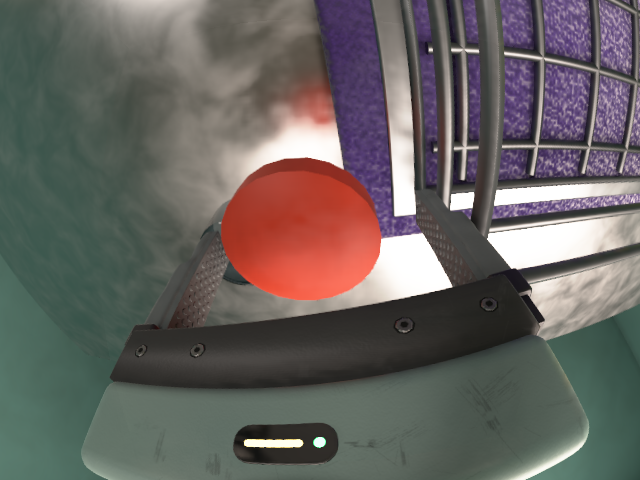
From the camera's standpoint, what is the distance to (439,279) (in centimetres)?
30.3

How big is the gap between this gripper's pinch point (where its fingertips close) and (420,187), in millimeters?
105

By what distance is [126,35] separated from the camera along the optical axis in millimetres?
153

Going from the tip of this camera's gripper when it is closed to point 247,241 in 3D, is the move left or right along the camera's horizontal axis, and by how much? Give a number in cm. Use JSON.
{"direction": "left", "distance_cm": 2.8}

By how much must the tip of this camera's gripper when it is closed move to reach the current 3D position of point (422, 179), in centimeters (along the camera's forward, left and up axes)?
(5.4, -8.2, 3.9)

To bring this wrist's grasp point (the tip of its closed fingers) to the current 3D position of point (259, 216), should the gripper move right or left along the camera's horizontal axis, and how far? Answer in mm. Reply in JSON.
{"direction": "left", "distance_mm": 21}

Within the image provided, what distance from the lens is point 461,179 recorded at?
20.3 cm

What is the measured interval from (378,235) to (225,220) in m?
0.064

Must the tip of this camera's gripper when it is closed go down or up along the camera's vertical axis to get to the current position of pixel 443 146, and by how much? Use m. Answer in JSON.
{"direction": "up", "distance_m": 0.042}

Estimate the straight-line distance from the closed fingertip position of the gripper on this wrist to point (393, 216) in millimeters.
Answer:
107

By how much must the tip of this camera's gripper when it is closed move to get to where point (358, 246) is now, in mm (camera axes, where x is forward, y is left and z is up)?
(-39, -18, -10)

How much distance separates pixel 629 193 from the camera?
7.49 inches

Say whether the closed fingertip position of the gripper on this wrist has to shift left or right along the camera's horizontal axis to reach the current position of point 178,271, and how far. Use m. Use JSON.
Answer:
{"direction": "left", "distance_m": 0.065}

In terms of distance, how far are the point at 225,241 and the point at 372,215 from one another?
63mm

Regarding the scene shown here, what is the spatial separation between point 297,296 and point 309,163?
6.4 centimetres

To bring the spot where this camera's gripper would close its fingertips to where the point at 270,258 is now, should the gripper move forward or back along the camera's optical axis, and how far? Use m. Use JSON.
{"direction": "back", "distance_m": 0.035}

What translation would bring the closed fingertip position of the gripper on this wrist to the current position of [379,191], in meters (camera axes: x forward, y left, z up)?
(0.071, -0.050, 0.032)

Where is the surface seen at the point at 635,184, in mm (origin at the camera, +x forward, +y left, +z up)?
(182, -383, 67)

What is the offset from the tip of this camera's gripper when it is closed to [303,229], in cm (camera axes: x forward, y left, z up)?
(-4.5, 0.4, -0.4)

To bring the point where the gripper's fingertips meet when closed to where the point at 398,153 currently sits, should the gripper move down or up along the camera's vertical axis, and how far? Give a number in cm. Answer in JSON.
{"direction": "up", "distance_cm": 5.7}
